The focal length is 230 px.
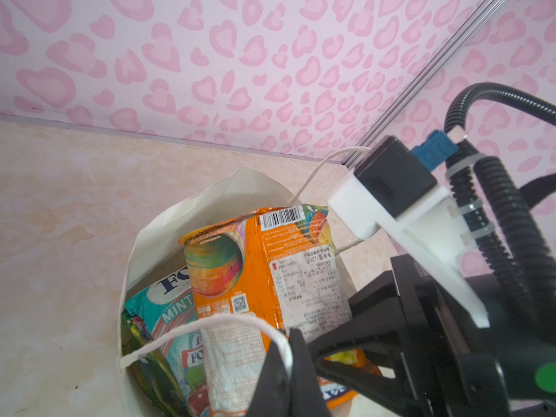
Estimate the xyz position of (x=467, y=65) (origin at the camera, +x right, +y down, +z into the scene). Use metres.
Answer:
(0.563, -0.398, 0.673)

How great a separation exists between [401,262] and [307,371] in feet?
0.40

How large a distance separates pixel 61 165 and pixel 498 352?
586 mm

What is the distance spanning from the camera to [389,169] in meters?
0.11

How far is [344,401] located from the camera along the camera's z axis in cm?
16.4

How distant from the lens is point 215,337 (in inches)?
6.80

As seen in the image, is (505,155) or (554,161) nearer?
(554,161)

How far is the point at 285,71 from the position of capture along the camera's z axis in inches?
22.75

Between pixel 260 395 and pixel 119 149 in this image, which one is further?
pixel 119 149

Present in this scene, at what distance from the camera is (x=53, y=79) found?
0.42 meters

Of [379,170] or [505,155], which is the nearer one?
[379,170]

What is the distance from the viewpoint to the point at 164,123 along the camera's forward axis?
1.854 ft

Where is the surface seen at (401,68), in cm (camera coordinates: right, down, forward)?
(38.2, -40.3, 70.8)

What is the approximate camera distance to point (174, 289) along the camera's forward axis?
0.706ft

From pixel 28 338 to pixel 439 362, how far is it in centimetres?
42.6

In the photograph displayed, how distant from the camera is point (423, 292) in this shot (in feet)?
0.42

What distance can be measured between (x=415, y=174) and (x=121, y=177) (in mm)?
511

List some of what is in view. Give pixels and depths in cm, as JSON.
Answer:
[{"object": "orange snack pouch", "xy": [267, 267], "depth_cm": 17.7}, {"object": "teal mint pouch", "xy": [162, 307], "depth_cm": 21.2}]
